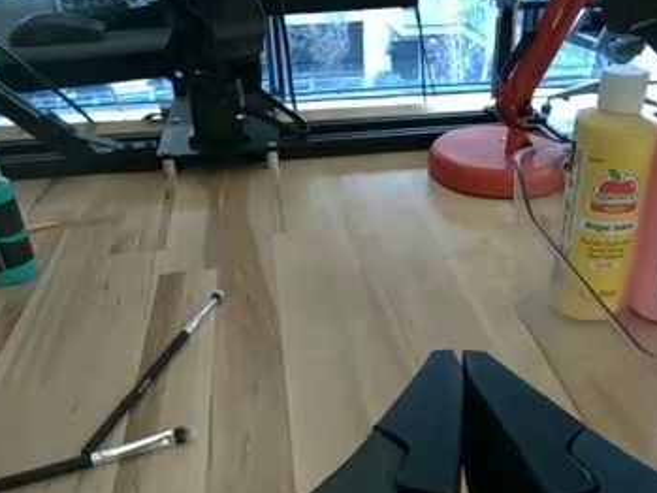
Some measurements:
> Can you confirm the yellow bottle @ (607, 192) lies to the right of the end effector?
Yep
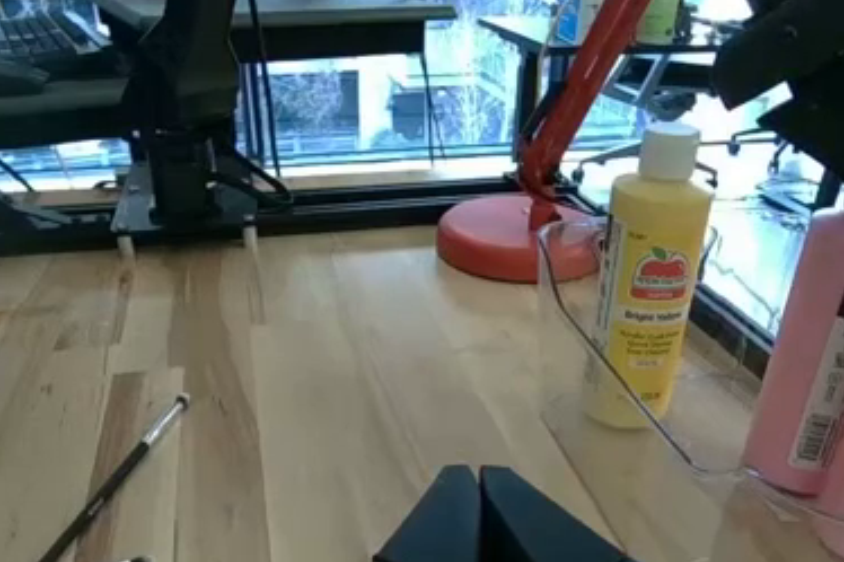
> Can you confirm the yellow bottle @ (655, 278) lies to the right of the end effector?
Yep
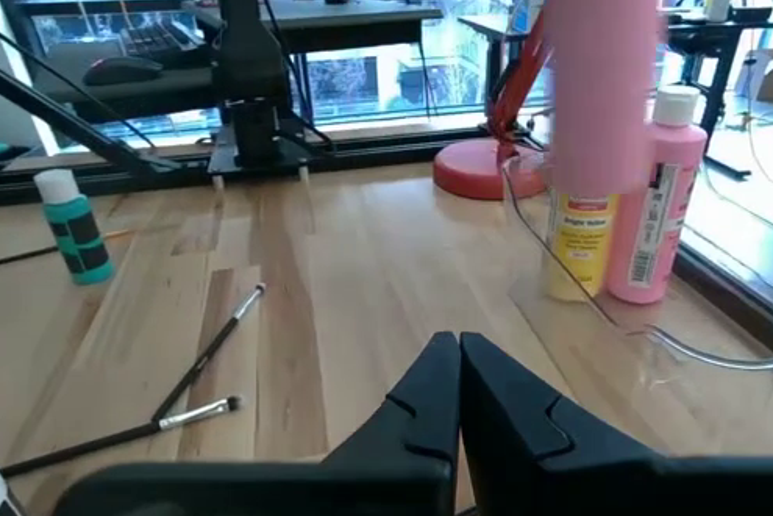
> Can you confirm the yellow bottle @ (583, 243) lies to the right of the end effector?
Yep
